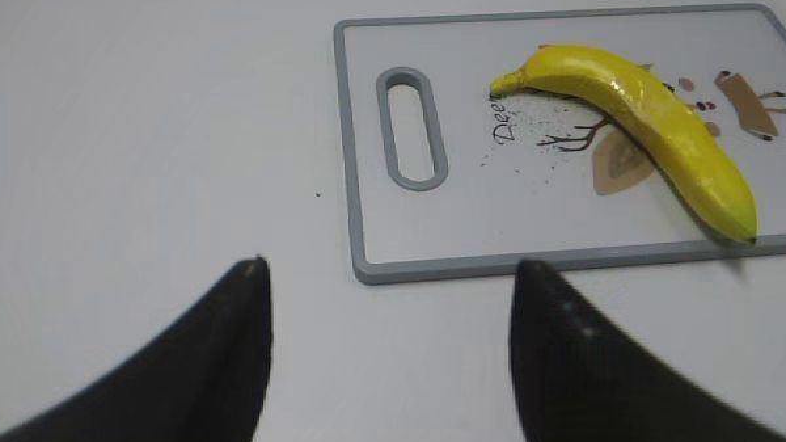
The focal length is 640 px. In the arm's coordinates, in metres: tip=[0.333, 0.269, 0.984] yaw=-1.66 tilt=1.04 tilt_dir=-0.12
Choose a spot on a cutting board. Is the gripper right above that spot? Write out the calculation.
Cutting board: at (392, 268)
Going straight down, the gripper lands: below the picture
Offset right in the picture ≈ 0.015 m
Offset up in the picture ≈ 0.128 m
Picture right, in the arm's axes = (cos(yaw), sin(yaw)) = (cos(-1.66), sin(-1.66)) = (-0.089, -0.996)
Picture up, in the arm's axes = (-sin(yaw), cos(yaw)) = (0.996, -0.089)
Move = offset right × picture right + offset up × picture up = 0.015 × (-0.089, -0.996) + 0.128 × (0.996, -0.089) = (0.126, -0.026) m
New position = tip + move = (0.333, 0.269) + (0.126, -0.026) = (0.459, 0.243) m
Length of the move = √(0.126² + (-0.026)²) = 0.129 m
Lined up (within 0.02 m)? 0.129 ≥ 0.02, so no
